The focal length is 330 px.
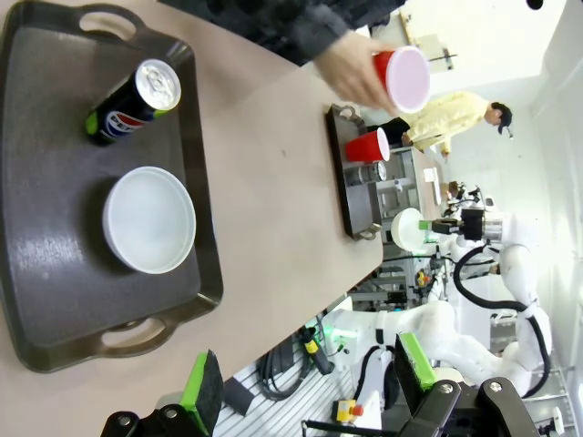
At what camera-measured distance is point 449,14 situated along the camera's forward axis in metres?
3.321

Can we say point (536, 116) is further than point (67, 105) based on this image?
Yes

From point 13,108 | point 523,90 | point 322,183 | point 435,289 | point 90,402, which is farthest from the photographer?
point 523,90

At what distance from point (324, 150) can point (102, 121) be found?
2.221 ft

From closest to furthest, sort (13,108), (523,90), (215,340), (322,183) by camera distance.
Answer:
(13,108) → (215,340) → (322,183) → (523,90)

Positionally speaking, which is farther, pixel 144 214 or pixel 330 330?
pixel 330 330

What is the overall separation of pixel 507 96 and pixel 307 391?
4597 mm

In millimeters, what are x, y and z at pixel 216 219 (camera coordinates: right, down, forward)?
(-107, -9, 516)

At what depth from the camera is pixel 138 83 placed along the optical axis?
0.260m

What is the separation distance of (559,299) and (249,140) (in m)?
4.767

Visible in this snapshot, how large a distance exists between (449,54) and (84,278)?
15.261 feet

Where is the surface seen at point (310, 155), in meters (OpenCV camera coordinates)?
(0.065, -0.176, 0.809)

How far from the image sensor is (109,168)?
35.1cm

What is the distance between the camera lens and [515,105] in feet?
11.823

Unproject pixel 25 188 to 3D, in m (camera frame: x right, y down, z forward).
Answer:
(-0.257, -0.036, 0.255)

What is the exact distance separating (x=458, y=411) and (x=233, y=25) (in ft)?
2.357

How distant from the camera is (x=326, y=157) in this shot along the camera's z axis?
90.0 centimetres

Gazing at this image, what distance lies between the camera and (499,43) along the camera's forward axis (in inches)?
124.30

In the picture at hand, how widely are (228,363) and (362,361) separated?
0.762 metres

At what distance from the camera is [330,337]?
3.310 ft

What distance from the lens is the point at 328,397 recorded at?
100.9 centimetres

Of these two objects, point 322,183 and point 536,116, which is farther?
point 536,116

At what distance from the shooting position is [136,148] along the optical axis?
386 millimetres
